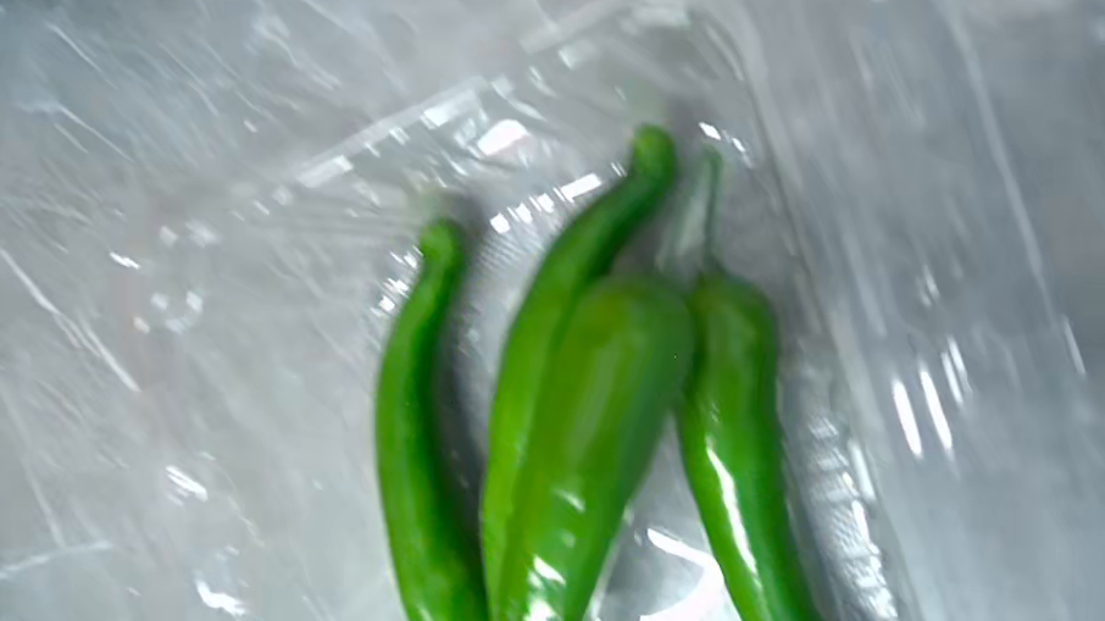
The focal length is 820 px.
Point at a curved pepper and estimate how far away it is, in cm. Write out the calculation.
Pixel: (586, 250)
Edges: (480, 516), (644, 127)
Apparent size = sqrt((644 - 480)**2 + (516 - 127)**2) = 422 px
Real size ~ 8.1 cm
Depth = focal length * real size / apparent size = 820 * 8.1 / 422 = 15.7 cm
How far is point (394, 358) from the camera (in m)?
0.187
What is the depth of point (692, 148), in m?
0.172
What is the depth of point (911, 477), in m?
0.162
